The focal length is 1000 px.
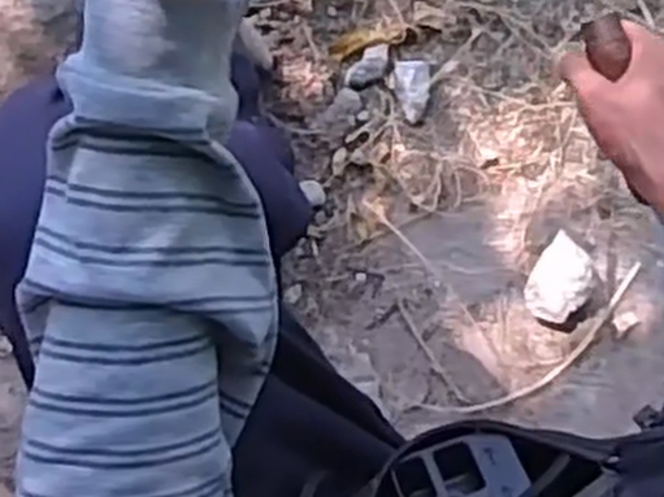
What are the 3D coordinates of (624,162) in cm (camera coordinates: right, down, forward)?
(19.0, -5.6, 64.9)

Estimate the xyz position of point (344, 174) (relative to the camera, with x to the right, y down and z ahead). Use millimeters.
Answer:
(13, -72, 975)

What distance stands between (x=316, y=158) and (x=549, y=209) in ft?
0.753

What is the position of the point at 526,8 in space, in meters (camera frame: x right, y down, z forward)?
(0.185, -0.228, 0.947)

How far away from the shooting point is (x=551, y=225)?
953mm

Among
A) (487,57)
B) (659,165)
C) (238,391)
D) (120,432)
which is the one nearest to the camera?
(120,432)

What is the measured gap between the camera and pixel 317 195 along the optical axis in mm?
978

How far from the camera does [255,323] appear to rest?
439 millimetres

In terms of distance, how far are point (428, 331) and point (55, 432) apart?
0.609m

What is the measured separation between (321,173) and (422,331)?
7.19 inches

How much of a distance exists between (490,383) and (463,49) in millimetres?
323

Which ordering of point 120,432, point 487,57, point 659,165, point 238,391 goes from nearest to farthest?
point 120,432
point 238,391
point 659,165
point 487,57

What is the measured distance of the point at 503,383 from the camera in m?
0.964

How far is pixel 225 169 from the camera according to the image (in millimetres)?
405

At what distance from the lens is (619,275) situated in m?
0.945

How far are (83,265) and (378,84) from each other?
2.041ft

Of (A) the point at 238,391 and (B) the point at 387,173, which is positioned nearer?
(A) the point at 238,391

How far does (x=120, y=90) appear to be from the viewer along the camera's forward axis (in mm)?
359

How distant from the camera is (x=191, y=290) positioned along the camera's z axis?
1.274 ft

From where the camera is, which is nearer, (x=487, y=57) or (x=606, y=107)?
(x=606, y=107)

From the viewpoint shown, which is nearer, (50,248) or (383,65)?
(50,248)

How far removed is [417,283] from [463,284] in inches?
1.73

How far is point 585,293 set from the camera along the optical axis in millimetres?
936
